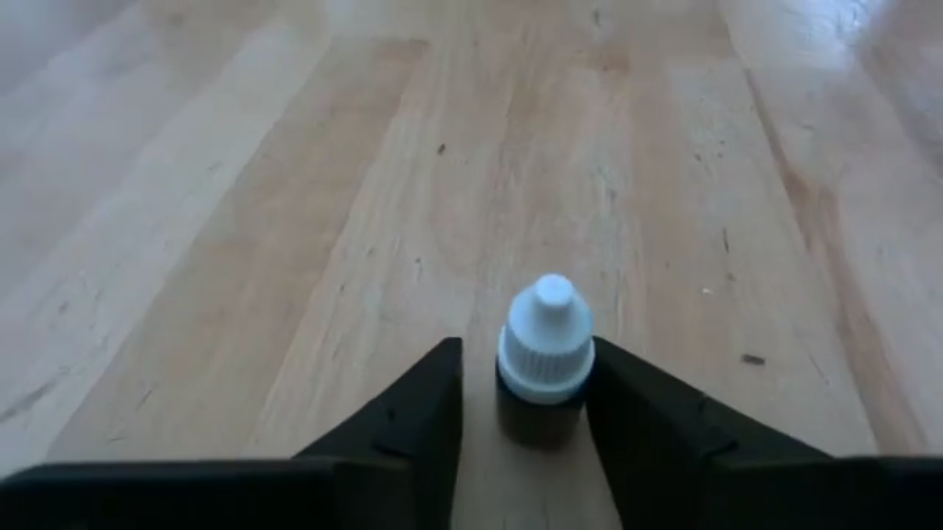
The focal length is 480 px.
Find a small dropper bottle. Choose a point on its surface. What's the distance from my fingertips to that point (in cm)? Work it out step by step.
Where the fingertips would meet: pixel (519, 353), depth ≈ 11.0 cm
Small dropper bottle: pixel (547, 354), depth ≈ 8.4 cm
Forward = object depth − fingertip depth = 8.4 − 11.0 = -2.6 cm
Right of the fingertips ≈ 0.3 cm
Down from the fingertips ≈ -0.4 cm
Distance = √(forward² + right² + down²) = √((-2.6)² + 0.3² + (-0.4)²) = 2.6 cm
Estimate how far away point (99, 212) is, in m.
0.167
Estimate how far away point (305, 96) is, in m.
0.207
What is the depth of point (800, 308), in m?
0.127
